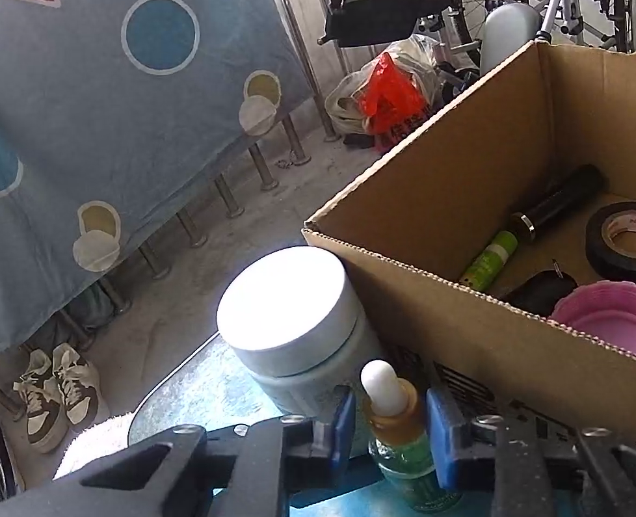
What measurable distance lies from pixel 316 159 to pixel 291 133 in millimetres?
118

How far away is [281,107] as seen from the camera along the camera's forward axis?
1.441 meters

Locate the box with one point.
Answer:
[512,302]

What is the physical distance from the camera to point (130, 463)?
0.077 metres

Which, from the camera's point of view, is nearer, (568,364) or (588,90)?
(568,364)

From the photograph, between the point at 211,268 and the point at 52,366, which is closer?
the point at 52,366

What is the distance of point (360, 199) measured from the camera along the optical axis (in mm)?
223

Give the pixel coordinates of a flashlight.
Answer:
[560,198]

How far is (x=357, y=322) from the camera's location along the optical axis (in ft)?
0.620

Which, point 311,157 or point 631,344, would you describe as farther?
point 311,157

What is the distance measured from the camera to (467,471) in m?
0.086

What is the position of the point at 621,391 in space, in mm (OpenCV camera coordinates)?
(90, 40, 122)

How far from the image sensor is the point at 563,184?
308 mm

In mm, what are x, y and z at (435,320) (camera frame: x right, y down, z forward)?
(43, 23, 175)

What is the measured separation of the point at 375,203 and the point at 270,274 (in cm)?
6.2

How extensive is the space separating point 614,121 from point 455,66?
4.103 feet

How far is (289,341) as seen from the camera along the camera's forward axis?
0.173 meters

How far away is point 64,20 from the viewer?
37.51 inches

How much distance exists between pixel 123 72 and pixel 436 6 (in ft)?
2.551

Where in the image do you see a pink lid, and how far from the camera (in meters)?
(622, 328), 0.223 meters
